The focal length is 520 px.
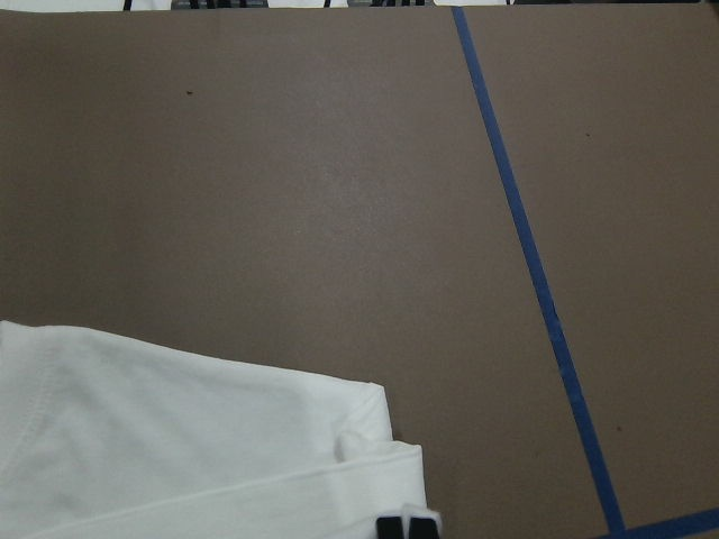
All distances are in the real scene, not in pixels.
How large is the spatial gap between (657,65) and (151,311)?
441 millimetres

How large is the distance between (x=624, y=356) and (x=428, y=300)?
129 millimetres

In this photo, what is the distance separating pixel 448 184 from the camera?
0.361 m

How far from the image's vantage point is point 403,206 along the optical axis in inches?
13.74

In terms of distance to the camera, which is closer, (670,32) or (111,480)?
(111,480)

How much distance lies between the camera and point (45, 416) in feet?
0.877

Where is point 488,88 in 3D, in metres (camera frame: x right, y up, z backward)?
(0.098, 0.139, -0.401)

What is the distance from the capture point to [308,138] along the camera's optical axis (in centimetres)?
36.0

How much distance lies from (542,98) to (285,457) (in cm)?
32.2

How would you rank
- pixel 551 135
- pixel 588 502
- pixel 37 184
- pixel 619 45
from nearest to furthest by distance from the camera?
1. pixel 588 502
2. pixel 37 184
3. pixel 551 135
4. pixel 619 45

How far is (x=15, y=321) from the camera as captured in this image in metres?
0.286

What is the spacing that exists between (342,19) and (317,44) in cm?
3.4

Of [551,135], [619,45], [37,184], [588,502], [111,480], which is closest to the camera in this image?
[111,480]

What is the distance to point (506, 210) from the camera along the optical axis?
0.359 metres

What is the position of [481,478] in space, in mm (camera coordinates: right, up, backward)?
(66, -116, -286)

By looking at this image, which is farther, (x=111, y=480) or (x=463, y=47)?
(x=463, y=47)

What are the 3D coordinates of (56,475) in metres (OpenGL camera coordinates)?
(-0.151, -0.103, -0.257)

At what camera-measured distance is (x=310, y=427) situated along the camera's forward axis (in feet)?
0.903

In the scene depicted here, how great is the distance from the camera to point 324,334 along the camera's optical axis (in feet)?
1.006

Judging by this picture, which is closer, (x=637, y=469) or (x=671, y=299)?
(x=637, y=469)

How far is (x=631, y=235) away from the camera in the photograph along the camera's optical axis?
14.35 inches

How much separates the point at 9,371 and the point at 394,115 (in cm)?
28.8
